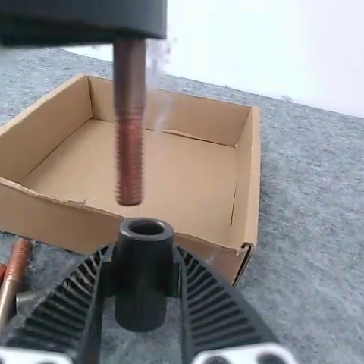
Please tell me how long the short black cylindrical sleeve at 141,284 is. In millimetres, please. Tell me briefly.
around 39mm
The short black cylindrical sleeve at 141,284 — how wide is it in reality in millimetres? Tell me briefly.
Something like 18mm.
